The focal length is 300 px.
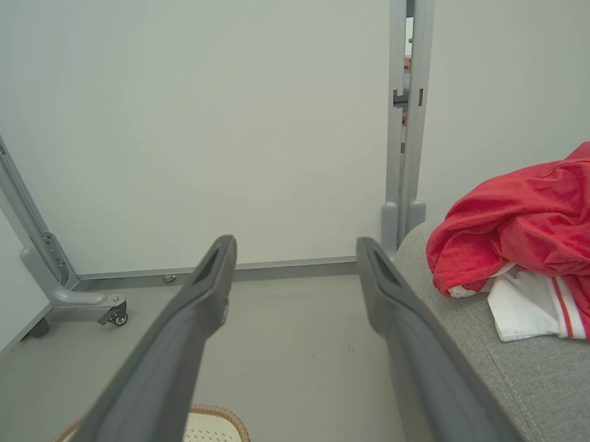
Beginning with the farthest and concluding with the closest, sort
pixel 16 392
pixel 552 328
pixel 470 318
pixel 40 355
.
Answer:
pixel 40 355, pixel 16 392, pixel 470 318, pixel 552 328

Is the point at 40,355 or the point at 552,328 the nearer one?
the point at 552,328

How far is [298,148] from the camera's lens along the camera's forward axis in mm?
684

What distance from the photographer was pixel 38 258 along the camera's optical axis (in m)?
0.71

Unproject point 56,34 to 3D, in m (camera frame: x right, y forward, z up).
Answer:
(-0.486, 0.575, 0.382)

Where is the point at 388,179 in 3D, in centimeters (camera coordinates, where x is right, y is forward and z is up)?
(22.1, 71.3, 9.7)

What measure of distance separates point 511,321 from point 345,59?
0.54 meters

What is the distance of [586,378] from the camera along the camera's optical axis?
0.21m

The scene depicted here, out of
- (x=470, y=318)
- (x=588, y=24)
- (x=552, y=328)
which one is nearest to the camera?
(x=552, y=328)

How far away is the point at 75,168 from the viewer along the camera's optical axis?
2.332 feet

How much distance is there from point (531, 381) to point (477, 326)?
0.06 m

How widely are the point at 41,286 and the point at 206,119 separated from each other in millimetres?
598

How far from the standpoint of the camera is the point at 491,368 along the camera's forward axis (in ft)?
0.83

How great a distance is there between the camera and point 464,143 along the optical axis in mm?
661

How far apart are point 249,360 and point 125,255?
1.548 feet

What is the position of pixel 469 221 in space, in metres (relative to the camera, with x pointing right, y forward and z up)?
(0.168, 0.292, 0.000)

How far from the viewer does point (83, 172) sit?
0.72m

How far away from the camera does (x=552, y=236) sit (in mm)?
246

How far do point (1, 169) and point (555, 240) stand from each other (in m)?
1.01

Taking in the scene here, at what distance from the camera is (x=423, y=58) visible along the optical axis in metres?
0.59

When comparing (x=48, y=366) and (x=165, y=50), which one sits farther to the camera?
(x=48, y=366)

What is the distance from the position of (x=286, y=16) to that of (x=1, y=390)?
1008 millimetres

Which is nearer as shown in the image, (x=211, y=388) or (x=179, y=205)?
(x=211, y=388)
